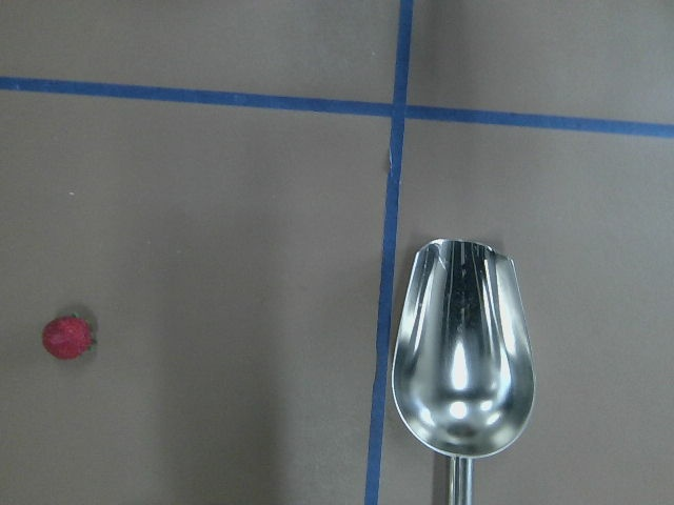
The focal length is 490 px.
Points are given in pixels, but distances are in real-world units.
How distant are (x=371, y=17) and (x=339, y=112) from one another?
0.08 m

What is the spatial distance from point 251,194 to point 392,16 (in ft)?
0.56

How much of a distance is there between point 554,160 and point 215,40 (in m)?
0.27

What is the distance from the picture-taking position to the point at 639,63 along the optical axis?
0.37 meters

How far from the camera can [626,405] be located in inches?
14.63

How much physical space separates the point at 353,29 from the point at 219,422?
31.3 centimetres

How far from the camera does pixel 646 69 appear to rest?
37.2 centimetres

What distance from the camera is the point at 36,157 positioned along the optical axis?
36.4 centimetres

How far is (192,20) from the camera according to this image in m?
0.37

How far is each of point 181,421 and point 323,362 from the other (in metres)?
0.12

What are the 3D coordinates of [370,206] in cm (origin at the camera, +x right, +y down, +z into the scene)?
(2.4, -3.4, 36.9)

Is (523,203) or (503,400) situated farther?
(523,203)

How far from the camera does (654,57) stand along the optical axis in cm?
37.3

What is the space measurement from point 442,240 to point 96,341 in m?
0.27

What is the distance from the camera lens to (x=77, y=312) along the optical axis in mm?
365

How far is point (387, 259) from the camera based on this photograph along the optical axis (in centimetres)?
36.9

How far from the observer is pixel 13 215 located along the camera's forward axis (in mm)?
364

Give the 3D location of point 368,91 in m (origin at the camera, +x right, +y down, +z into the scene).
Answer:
(0.023, -0.121, 0.369)

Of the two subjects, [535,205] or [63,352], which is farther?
[535,205]

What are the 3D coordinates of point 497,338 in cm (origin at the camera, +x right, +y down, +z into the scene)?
(11.5, 6.3, 35.1)
